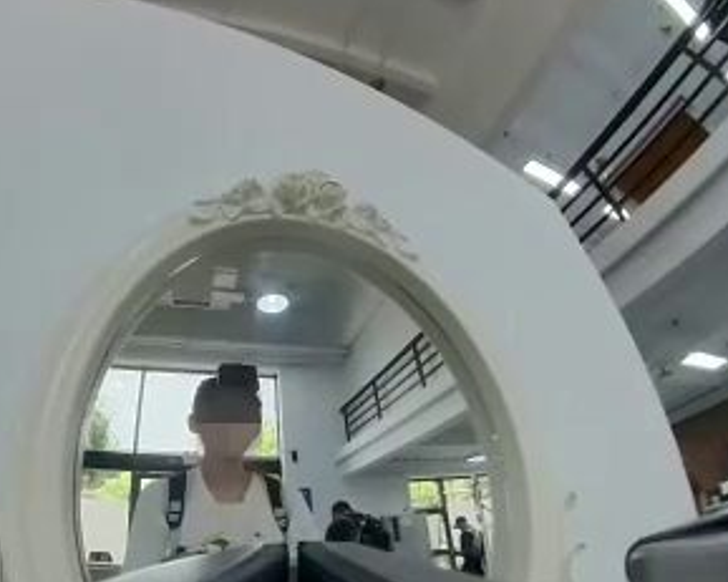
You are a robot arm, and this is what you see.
Tell me the distance between the camera and the point at (x=102, y=217). No need to be exact. roughly 39 centimeters
Distance between the point at (x=149, y=248) and the point at (x=605, y=296) please
No need to be exact. roughly 107 centimeters
Give me the range from the camera to the point at (x=517, y=210). No need to be exact. roughly 99 centimeters
The point at (x=520, y=159) is how far from the point at (x=102, y=217)? No need to be exact. roughly 585 centimeters
Of the point at (x=605, y=296) and the point at (x=26, y=54), which lies nearer to the camera? the point at (x=26, y=54)
Is the point at (x=500, y=195) located more distant from the camera compared to the point at (x=149, y=248)? yes
